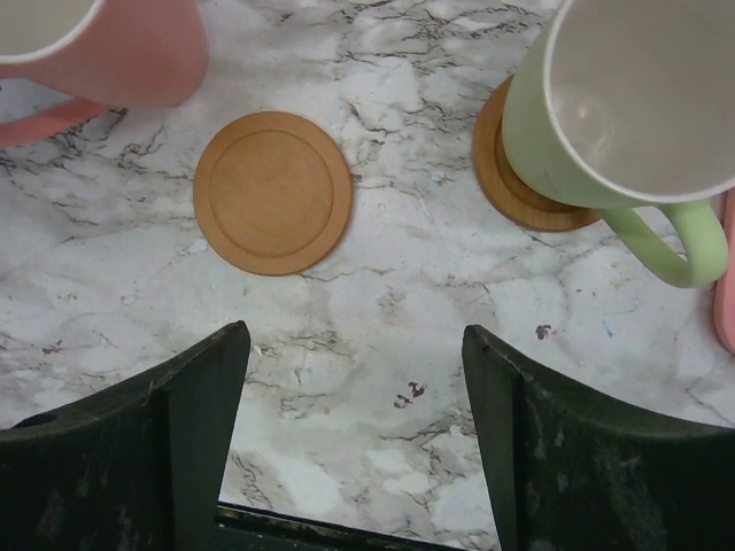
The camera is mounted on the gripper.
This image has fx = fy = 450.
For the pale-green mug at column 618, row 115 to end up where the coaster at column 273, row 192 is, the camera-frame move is 18 centimetres to the left, 4 centimetres down and 2 centimetres forward.
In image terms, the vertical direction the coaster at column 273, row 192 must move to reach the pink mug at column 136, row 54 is up.
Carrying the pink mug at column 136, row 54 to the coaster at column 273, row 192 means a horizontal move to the right in the frame.
